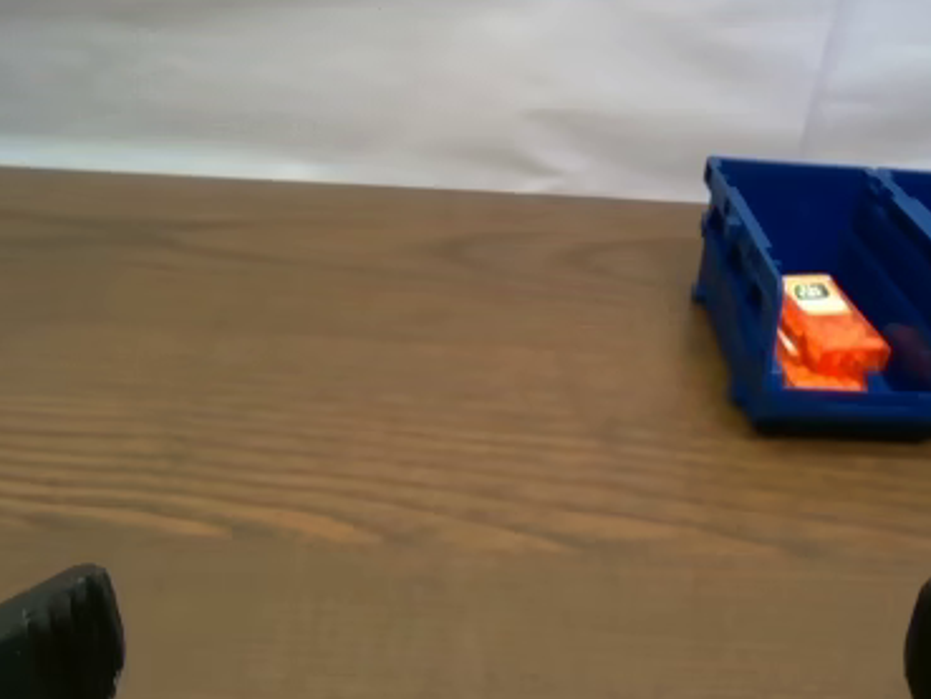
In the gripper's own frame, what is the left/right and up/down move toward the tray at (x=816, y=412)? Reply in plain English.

The sideways and vertical offset from the gripper's axis to the tray at (x=816, y=412) is 12.8 centimeters right and 12.7 centimeters down.

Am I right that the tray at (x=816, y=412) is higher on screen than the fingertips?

Yes.

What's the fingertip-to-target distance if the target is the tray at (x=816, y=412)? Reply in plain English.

The separation between the fingertips and the tray measures 30.9 centimeters.

